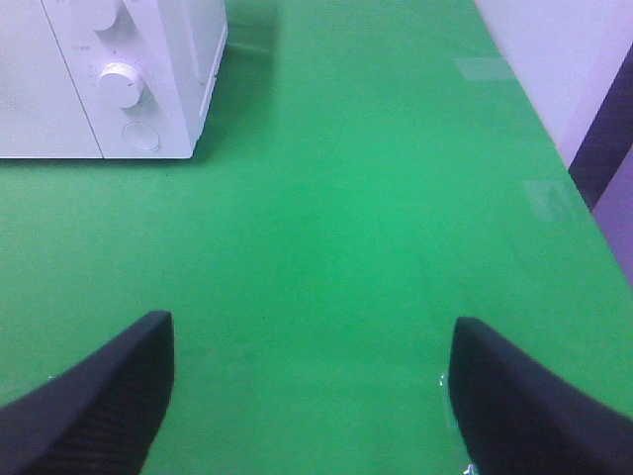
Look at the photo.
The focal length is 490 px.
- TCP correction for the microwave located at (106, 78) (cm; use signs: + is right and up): (-17, 3)
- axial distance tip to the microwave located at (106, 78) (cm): 34
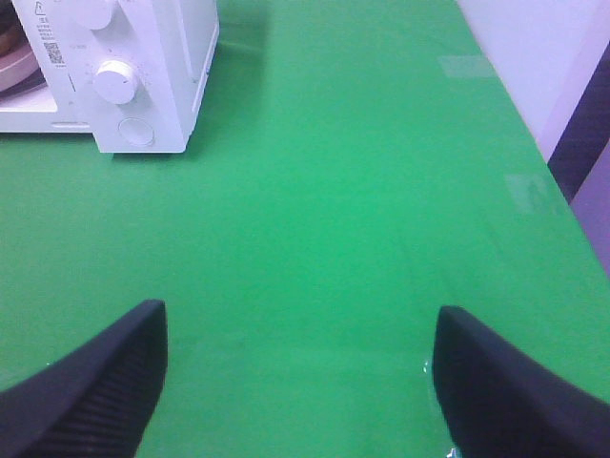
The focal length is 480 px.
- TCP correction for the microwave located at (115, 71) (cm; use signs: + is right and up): (-16, 4)
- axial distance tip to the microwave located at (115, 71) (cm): 34
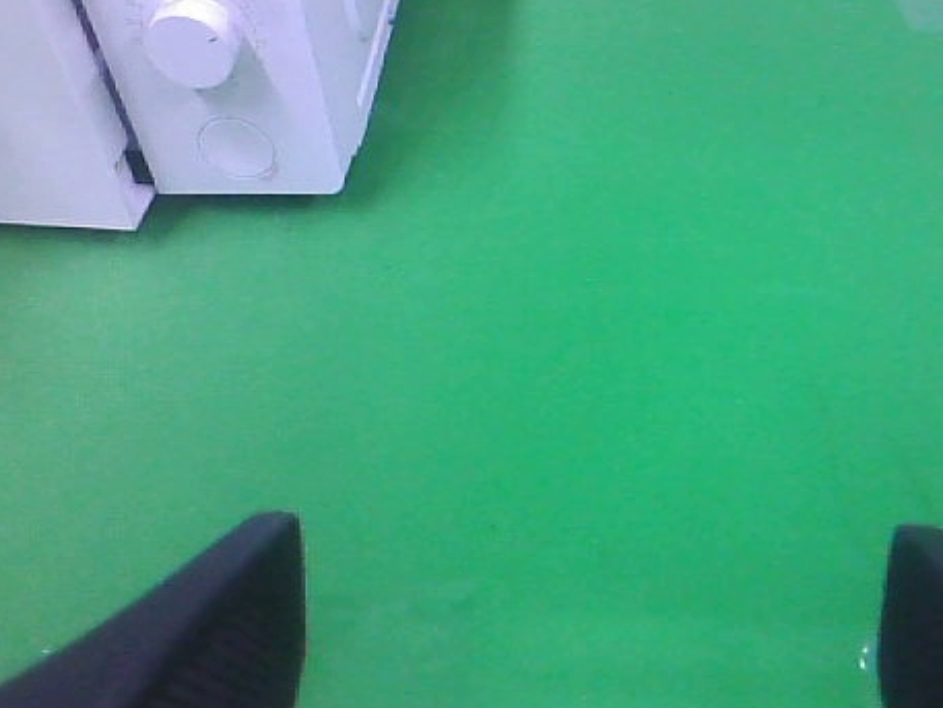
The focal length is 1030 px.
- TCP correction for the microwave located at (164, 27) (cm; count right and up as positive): (-17, 3)
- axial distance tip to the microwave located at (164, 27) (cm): 34
